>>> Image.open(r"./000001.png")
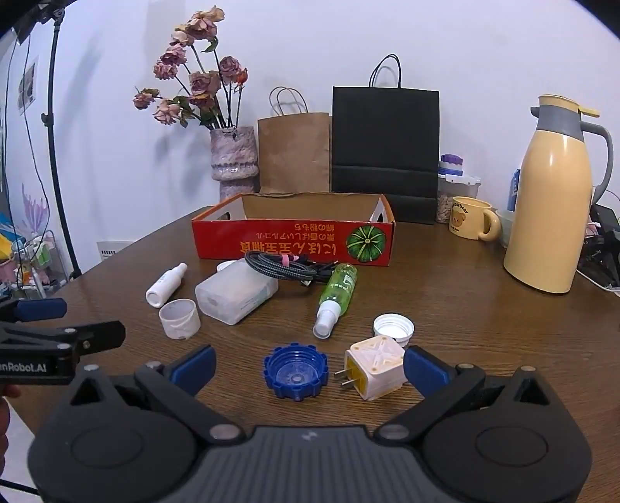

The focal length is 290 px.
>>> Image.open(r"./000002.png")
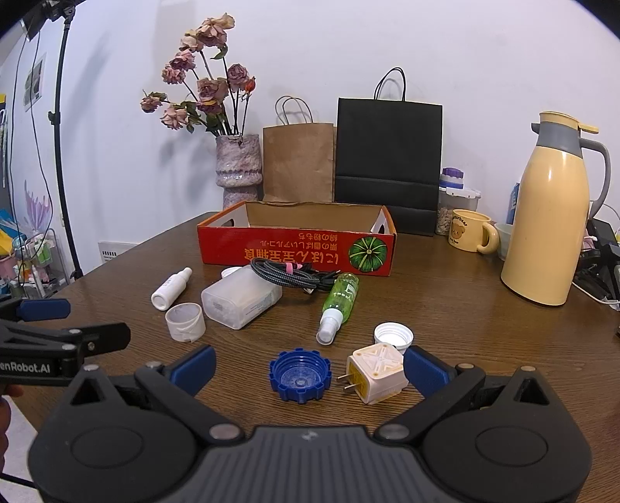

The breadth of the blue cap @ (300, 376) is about 2.0 inches.
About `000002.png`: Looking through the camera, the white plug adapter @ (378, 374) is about 8.4 inches away.
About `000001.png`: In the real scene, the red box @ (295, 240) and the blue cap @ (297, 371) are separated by 9.5 inches, point to point.
